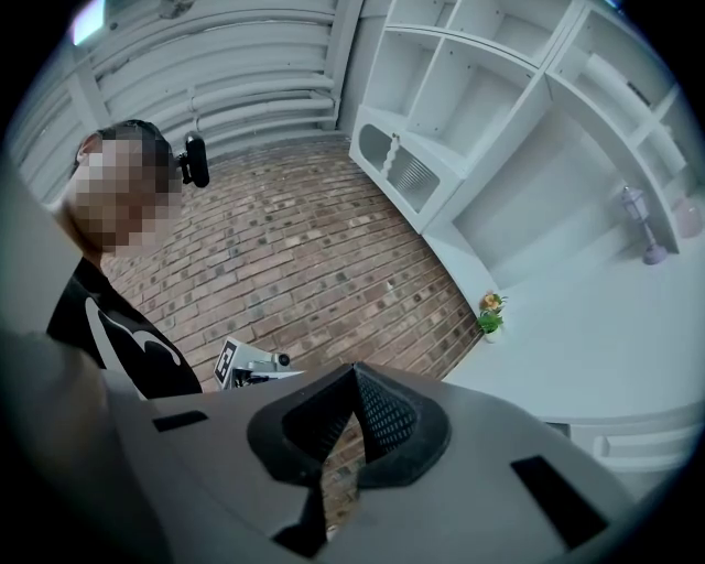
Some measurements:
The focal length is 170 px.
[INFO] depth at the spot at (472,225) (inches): 28.6
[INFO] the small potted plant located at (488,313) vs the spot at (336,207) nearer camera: small potted plant located at (488,313)
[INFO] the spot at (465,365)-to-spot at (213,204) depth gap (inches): 8.8
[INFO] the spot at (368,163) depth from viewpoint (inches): 29.8
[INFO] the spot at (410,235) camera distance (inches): 33.6
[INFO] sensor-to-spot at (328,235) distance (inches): 29.3
